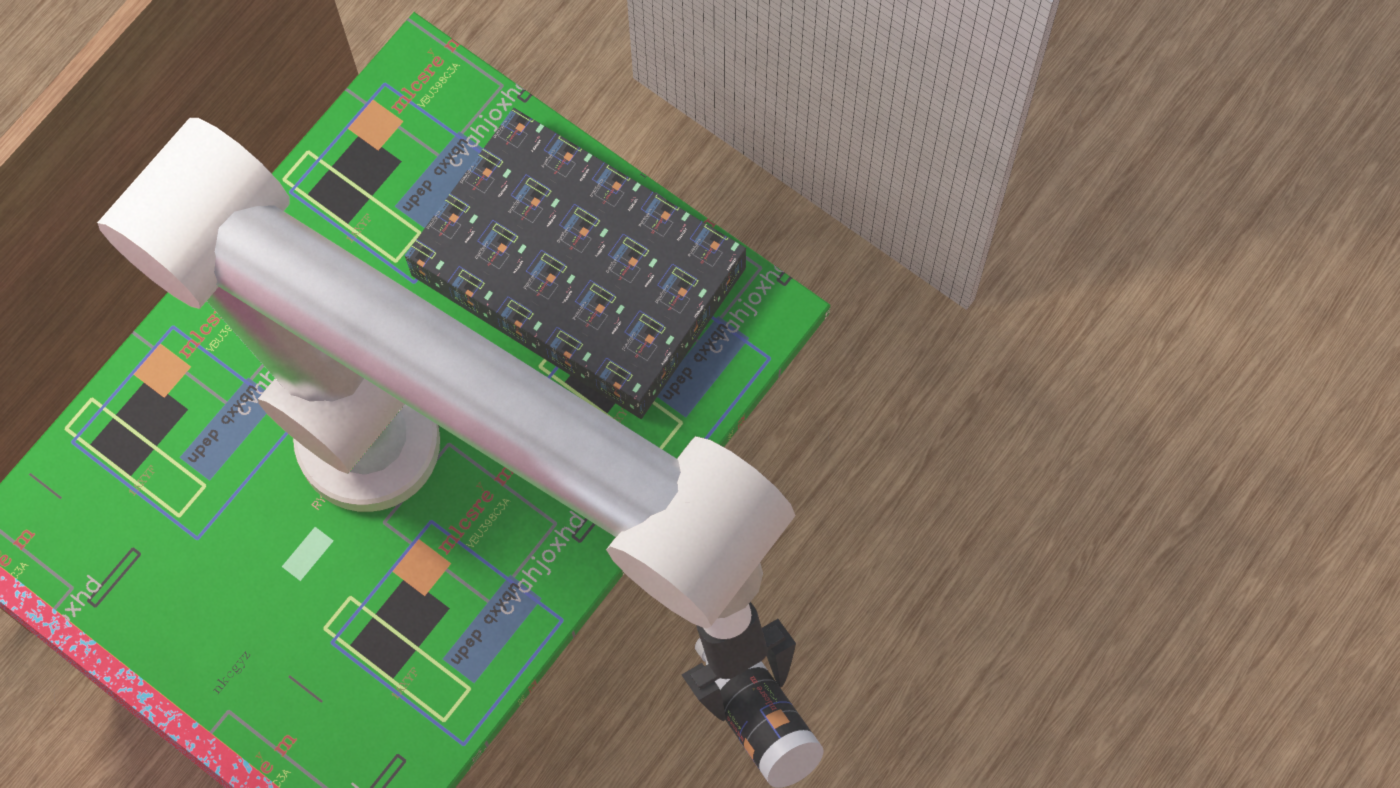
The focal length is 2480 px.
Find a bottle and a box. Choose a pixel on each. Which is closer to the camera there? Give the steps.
Bottle: at (768, 725), depth ≈ 224.1 cm
Box: at (577, 262), depth ≈ 249.1 cm
Compare the depths: 224.1 < 249.1
Answer: bottle
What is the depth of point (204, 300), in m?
2.08
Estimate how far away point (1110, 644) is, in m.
3.22
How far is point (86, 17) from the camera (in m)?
3.51
